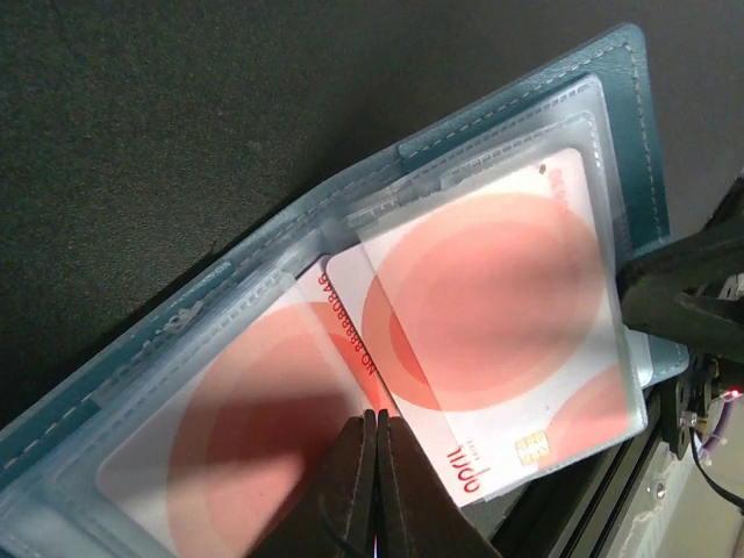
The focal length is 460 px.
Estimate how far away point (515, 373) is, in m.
0.11
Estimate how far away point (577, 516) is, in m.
0.21
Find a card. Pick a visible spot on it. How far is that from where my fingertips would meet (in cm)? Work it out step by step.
Where the fingertips would meet: at (376, 440), depth: about 9.6 cm
Card: at (477, 297), depth: about 9.7 cm
Ahead = object depth - fingertip depth = 9.7 - 9.6 = 0.1 cm
Right of the fingertips: about 2.2 cm
Down from the fingertips: about -3.0 cm
Distance = sqrt(ahead^2 + right^2 + down^2) = sqrt(0.1^2 + 2.2^2 + (-3.0)^2) = 3.7 cm
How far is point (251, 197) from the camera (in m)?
0.09
